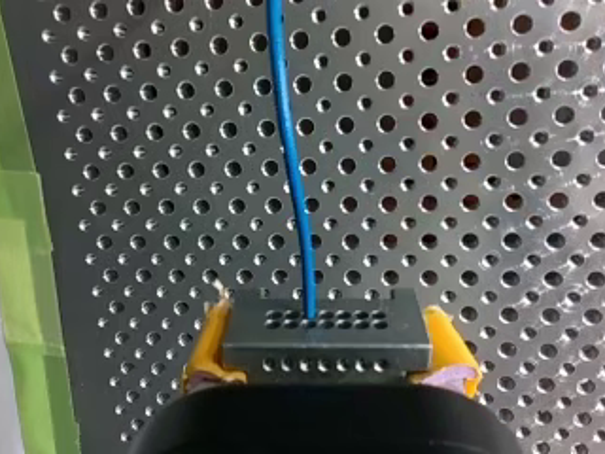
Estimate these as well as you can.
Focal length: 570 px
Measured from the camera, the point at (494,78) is 261 millimetres away.
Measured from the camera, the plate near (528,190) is 272 millimetres away.
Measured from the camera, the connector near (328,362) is 109 millimetres away.
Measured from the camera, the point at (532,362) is 297 millimetres away.
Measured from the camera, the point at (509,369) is 301 millimetres away.
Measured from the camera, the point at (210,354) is 114 millimetres away.
